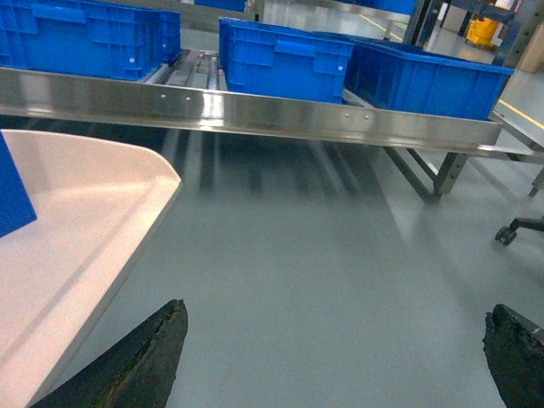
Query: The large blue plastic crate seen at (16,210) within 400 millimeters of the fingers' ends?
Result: yes
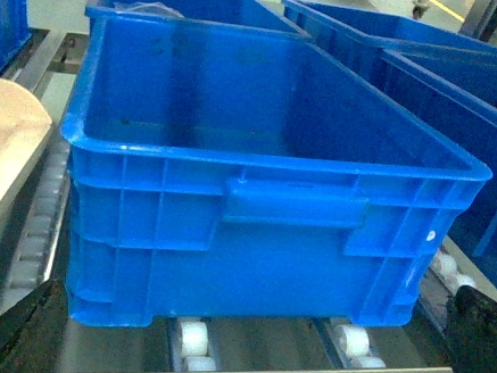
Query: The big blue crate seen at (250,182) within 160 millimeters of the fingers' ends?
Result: no
